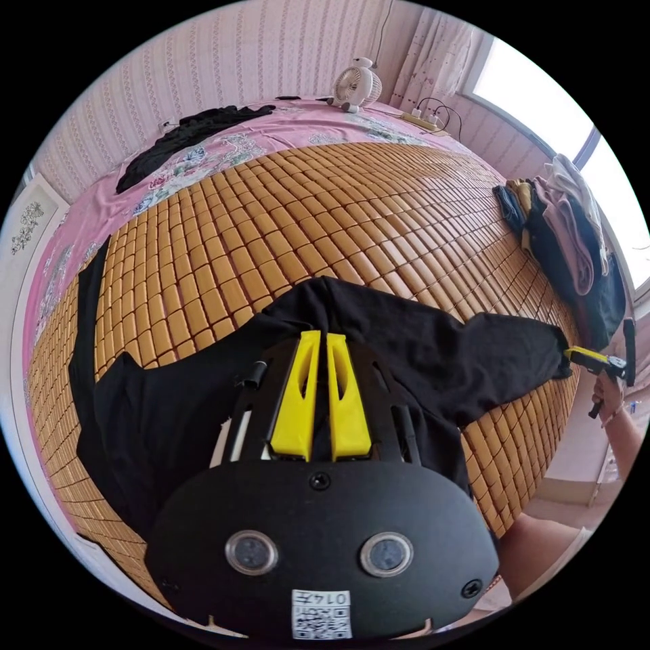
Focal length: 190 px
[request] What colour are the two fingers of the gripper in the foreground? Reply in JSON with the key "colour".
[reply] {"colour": "yellow"}
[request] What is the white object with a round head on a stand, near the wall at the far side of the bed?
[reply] A small electric fan
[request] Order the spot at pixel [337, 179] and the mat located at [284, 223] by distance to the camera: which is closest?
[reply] the mat located at [284, 223]
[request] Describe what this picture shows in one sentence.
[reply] A gripper with yellow fingers is over a black garment spread on a tiled brown mat on a bed, while a person's hand on the right holds another yellow-tipped tool at the garment's end.
